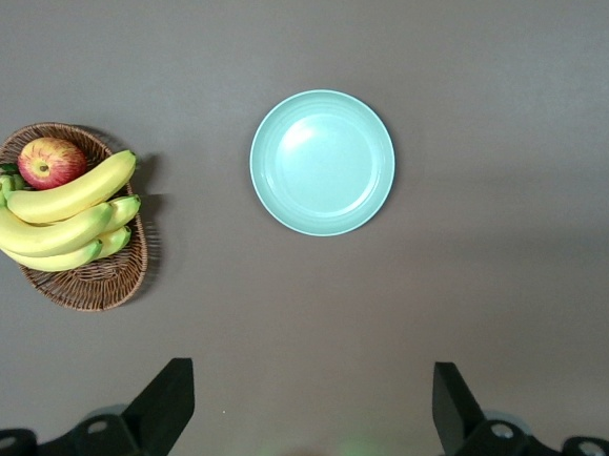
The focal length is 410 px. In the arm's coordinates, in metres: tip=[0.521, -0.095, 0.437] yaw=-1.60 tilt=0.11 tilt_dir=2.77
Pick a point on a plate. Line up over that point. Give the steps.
Plate: at (321, 153)
Spot straight below the gripper: (344, 216)
Gap right in the picture ~ -0.031 m
Gap up in the picture ~ 0.089 m
Picture right, in the arm's axes = (cos(yaw), sin(yaw)) = (cos(-1.60), sin(-1.60)) = (-0.029, -1.000)
Picture up, in the arm's axes = (-sin(yaw), cos(yaw)) = (1.000, -0.029)
Move = gap right * picture right + gap up * picture up = -0.031 * (-0.029, -1.000) + 0.089 * (1.000, -0.029) = (0.090, 0.028) m
New position = tip + move = (0.521, -0.095) + (0.090, 0.028) = (0.611, -0.067) m
Distance to move = sqrt(0.090**2 + 0.028**2) = 0.094 m
Lined up to begin with (within 0.02 m)? 0.094 >= 0.02, so no
